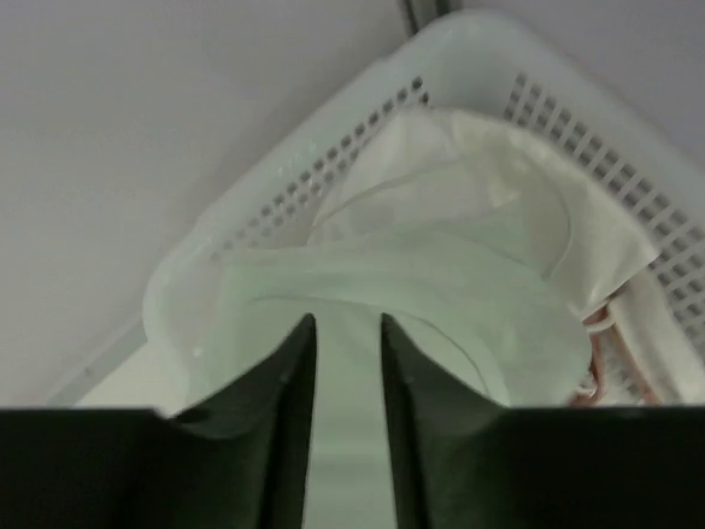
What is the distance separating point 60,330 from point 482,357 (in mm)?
293

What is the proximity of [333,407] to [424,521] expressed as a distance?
16.1cm

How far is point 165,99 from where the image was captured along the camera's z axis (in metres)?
0.23

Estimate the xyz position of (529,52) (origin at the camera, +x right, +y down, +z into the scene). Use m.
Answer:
(0.090, -0.108, 0.237)

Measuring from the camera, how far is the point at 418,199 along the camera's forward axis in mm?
258

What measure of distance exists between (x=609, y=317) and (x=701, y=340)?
4.5 centimetres

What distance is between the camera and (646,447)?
0.03 metres

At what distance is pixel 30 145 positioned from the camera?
0.21m

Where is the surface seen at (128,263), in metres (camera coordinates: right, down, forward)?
(-0.152, -0.001, 0.319)

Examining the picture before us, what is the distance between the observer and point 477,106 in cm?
28.3

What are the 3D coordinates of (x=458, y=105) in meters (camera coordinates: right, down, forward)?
(0.064, -0.096, 0.283)

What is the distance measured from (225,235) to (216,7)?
0.385 feet

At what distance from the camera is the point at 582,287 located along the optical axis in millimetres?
247

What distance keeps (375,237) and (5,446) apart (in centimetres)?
19.8

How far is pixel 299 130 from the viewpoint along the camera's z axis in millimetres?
272

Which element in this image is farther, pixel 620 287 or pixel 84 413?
pixel 620 287

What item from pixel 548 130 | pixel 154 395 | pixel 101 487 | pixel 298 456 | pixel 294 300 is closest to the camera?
pixel 101 487

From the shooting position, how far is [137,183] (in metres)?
0.27

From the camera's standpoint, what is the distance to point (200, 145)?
271 millimetres

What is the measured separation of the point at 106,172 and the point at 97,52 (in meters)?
0.07

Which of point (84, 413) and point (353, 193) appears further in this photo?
point (353, 193)

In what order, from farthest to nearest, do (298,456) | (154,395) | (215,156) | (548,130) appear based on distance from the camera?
1. (154,395)
2. (215,156)
3. (548,130)
4. (298,456)
